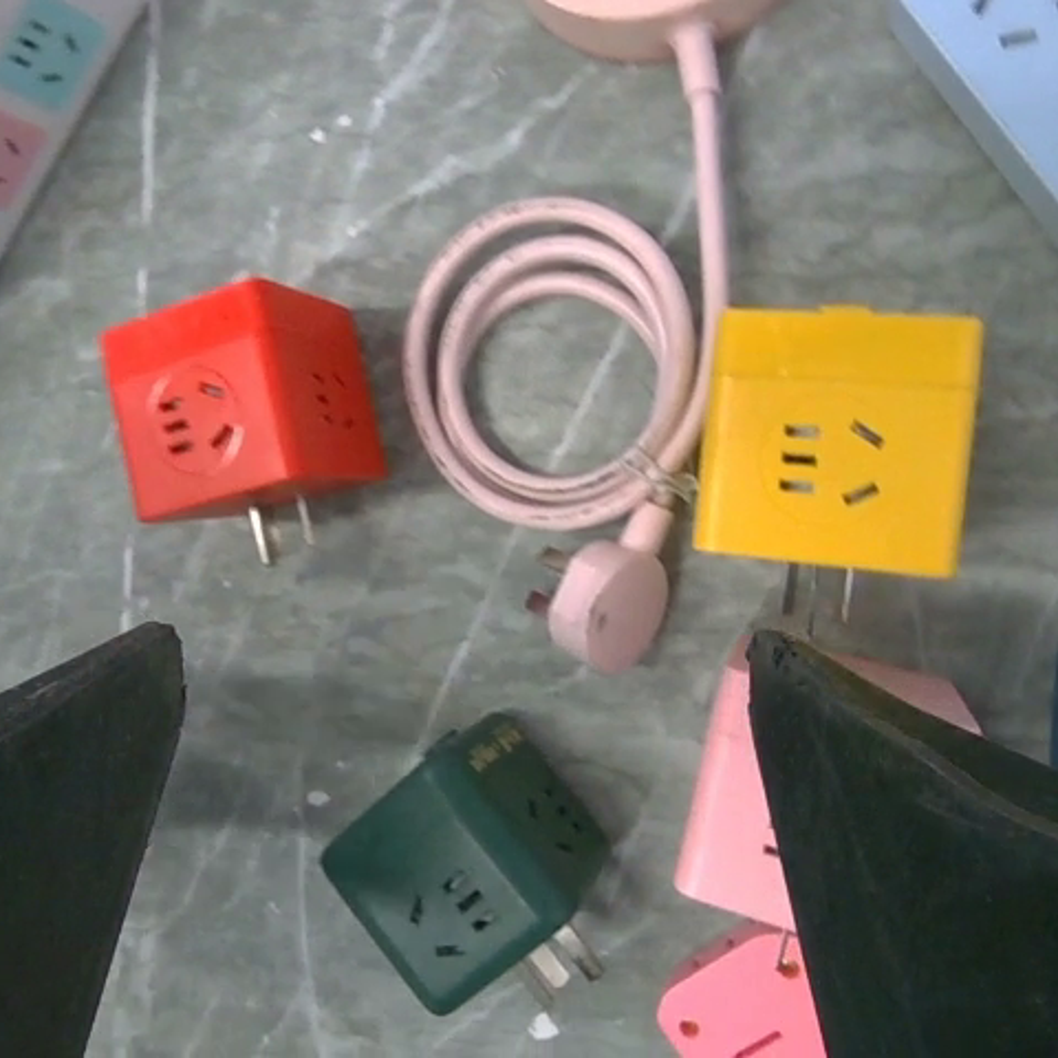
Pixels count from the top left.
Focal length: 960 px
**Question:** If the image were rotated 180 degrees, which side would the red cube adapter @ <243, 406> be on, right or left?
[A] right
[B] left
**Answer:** A

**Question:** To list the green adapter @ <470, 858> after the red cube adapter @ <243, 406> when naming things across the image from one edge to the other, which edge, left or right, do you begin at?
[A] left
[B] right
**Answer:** A

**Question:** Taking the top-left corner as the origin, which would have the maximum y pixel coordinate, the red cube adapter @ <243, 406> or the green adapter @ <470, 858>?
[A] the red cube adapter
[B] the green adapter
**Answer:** B

